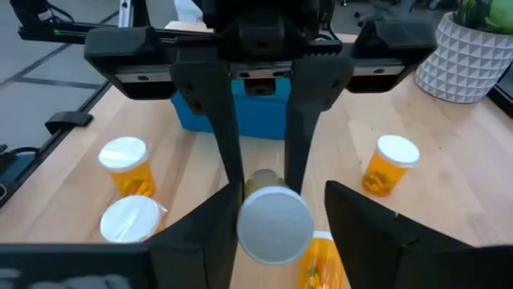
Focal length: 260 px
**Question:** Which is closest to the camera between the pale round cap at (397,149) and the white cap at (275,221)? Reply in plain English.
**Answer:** Of the pale round cap at (397,149) and the white cap at (275,221), the one in front from the camera's view is the white cap.

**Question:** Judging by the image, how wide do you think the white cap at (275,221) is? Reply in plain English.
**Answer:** The span of the white cap at (275,221) from edge to edge is 2.6 cm.

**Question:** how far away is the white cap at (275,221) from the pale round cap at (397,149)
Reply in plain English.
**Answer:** The pale round cap at (397,149) and the white cap at (275,221) are 24.8 cm apart.

